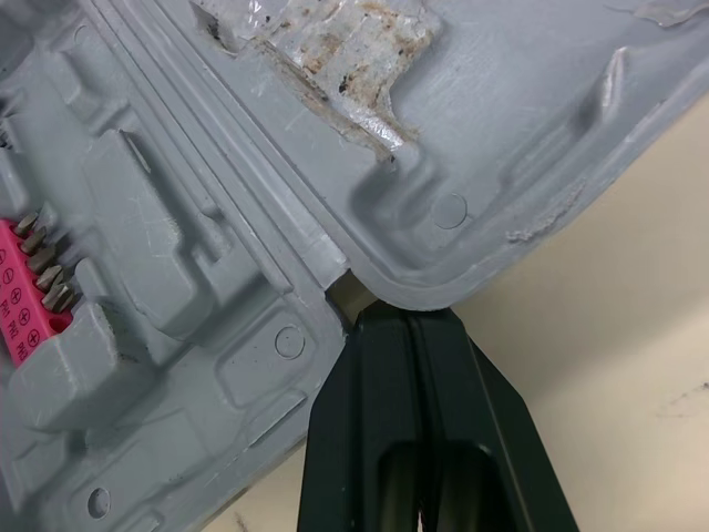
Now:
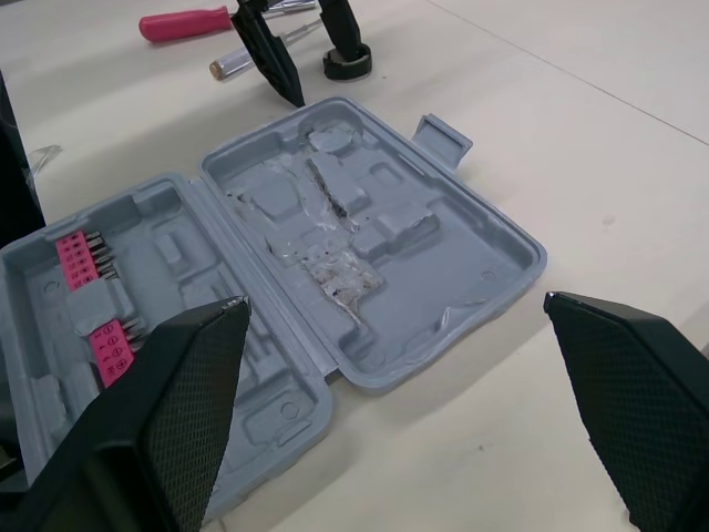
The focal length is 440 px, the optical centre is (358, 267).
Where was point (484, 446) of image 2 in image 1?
[697, 382]
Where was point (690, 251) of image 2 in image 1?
out of view
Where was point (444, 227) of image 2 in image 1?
out of view
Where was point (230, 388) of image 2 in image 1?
on the gripper
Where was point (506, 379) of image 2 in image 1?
out of view
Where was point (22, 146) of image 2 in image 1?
out of view
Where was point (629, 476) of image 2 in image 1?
on the gripper
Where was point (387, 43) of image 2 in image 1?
out of view
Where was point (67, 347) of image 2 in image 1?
out of view
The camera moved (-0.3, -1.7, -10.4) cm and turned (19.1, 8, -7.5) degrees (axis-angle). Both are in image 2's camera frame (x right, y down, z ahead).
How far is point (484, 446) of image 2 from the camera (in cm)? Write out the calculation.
Same point in image 1: (697, 382)
Lens distortion: small
With the camera's turn undone = (697, 382) rotated by (-19.1, -8, 7.5) degrees = (626, 585)
Shift in x = 626 - 484 = 142 px
Pixels from centre = 626 - 358 = 268 px
Depth = (focal length * move right - pixels from centre * move ahead) / shift = (440 * (-0.3) - 268 * (-10.4)) / 142 = (-132 - (-2787.2)) / 142 = 2655.2 / 142 = 18.7 cm
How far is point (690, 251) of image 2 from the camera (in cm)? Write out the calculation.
Same point in image 1: out of view, so can't triangulate
Depth ~ 23.8 cm
